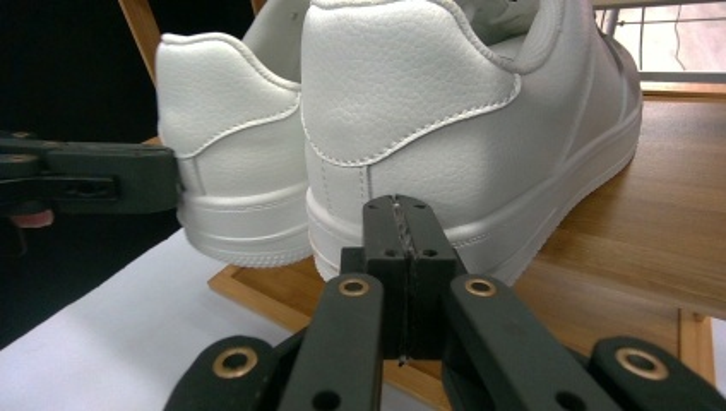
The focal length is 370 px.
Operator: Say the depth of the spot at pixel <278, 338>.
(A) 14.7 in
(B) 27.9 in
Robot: A
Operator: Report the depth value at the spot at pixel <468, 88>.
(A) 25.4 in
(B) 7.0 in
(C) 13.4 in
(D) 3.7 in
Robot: D
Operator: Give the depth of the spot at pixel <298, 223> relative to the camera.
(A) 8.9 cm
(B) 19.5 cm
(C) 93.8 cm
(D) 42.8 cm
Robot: B
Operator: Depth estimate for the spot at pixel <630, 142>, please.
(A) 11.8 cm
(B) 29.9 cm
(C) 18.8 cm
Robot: C
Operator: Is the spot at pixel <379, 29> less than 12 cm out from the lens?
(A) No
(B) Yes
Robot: B
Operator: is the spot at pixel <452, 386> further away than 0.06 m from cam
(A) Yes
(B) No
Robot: A
